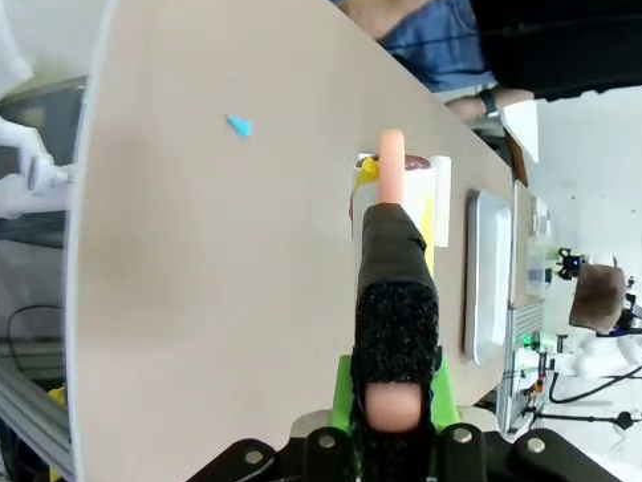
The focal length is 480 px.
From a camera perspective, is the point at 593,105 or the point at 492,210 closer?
the point at 492,210

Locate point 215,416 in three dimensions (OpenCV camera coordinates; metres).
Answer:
(-0.090, 0.147, 0.382)

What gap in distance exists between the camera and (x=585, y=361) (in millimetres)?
1900

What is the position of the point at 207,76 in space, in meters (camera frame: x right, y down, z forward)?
(-0.094, -0.133, 0.371)

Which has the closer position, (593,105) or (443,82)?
(443,82)

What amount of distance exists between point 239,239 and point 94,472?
222mm

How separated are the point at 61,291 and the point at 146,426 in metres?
0.904

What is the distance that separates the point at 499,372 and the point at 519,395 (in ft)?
3.973

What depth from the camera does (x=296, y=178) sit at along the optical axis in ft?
1.551

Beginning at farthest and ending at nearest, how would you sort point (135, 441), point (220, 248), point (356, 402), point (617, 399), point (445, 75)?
point (617, 399) > point (445, 75) > point (220, 248) > point (135, 441) > point (356, 402)

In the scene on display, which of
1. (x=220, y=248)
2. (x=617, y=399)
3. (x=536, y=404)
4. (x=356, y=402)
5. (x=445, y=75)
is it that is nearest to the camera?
(x=356, y=402)

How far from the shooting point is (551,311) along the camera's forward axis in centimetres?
318.0

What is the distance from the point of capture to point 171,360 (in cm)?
34.6

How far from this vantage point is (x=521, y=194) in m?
2.184

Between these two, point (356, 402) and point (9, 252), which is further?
point (9, 252)

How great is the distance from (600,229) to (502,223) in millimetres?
2808

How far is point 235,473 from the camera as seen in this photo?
8.8 cm

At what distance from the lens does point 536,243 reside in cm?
229.3

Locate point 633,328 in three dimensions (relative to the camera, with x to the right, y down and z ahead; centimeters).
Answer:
(82.4, 24.0, 107.9)

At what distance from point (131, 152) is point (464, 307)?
0.763m

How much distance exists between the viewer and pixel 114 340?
1.003ft

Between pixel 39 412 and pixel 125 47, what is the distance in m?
0.504

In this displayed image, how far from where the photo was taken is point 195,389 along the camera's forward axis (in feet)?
1.200
